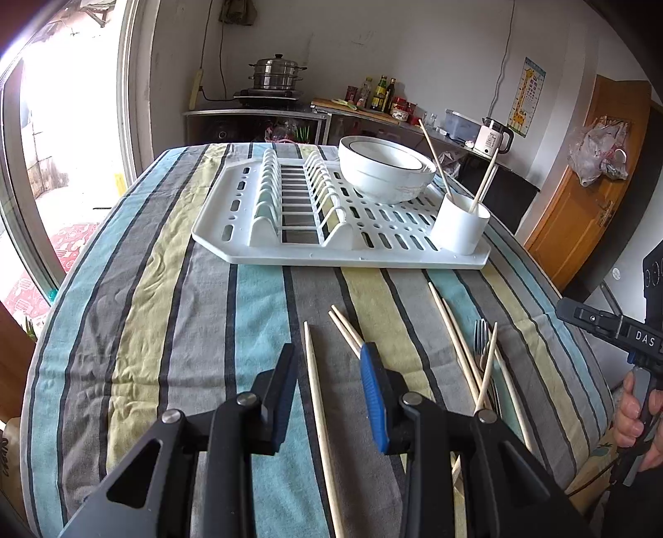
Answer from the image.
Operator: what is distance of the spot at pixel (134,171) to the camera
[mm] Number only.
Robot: 823
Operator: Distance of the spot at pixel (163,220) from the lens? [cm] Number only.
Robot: 27
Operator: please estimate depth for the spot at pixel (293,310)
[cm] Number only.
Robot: 21
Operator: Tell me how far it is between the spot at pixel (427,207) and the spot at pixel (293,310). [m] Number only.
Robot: 0.31
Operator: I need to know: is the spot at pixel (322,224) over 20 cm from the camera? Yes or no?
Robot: yes
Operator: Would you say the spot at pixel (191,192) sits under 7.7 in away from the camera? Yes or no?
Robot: no
